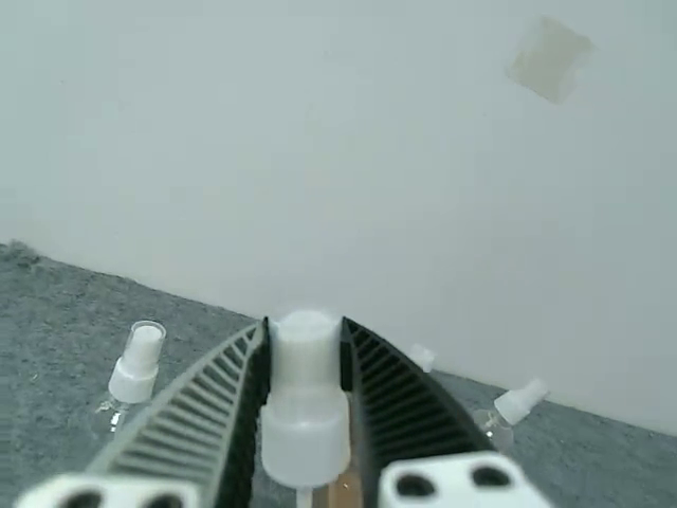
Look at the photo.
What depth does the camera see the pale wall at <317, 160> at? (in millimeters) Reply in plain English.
The pale wall at <317, 160> lies at roughly 599 mm from the camera.

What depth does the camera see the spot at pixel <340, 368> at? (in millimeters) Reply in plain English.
The spot at pixel <340, 368> lies at roughly 132 mm from the camera.

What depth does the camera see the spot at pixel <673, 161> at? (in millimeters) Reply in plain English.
The spot at pixel <673, 161> lies at roughly 581 mm from the camera.

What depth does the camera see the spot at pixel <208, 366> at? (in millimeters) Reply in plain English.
The spot at pixel <208, 366> lies at roughly 108 mm from the camera.

